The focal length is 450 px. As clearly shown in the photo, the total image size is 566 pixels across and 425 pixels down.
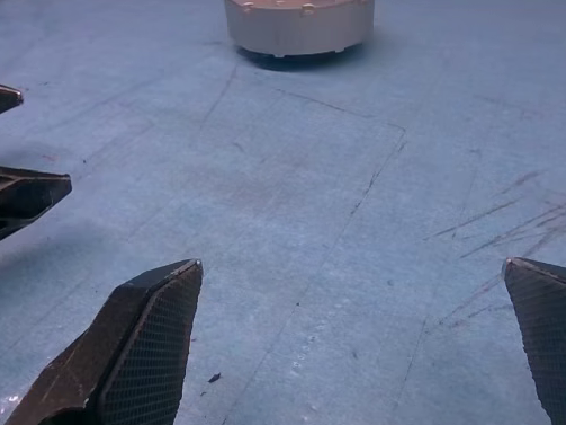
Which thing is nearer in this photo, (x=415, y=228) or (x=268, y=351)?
(x=268, y=351)

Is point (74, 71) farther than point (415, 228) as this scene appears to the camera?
Yes

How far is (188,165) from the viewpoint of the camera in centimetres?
20.1

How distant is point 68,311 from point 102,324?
8.2 centimetres

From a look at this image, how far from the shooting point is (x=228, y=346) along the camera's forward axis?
0.420 feet

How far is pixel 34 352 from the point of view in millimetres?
131

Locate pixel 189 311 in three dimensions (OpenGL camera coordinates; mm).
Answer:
(-20, -21, -96)

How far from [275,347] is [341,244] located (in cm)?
4.7

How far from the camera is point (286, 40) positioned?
0.857ft

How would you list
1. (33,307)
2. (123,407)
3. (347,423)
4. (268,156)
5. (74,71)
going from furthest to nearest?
1. (74,71)
2. (268,156)
3. (33,307)
4. (347,423)
5. (123,407)

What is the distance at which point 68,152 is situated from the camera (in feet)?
0.707

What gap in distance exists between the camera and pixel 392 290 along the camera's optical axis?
0.139 m

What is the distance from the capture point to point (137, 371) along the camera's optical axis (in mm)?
69

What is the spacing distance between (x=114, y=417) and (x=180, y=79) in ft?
0.783

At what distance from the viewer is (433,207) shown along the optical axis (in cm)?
16.8

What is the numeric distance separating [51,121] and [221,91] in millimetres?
91

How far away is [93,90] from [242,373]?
21.1 cm

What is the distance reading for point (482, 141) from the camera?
0.657ft

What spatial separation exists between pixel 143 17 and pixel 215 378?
0.336 m

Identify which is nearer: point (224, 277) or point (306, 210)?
point (224, 277)

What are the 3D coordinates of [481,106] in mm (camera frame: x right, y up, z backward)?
(102, 54, -225)

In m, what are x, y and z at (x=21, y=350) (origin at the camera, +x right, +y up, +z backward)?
(-0.077, -0.040, -0.132)

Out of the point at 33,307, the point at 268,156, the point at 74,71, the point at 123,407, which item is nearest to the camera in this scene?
the point at 123,407
